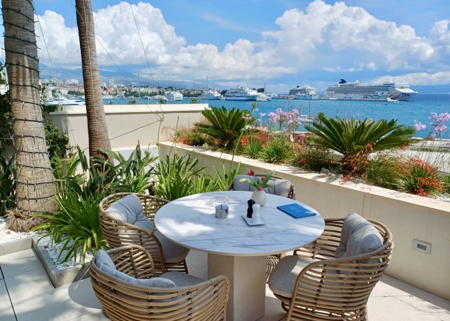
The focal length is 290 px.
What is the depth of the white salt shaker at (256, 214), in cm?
198.2
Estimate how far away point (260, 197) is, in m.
2.23
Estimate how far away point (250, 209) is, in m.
2.03
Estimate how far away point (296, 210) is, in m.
2.17
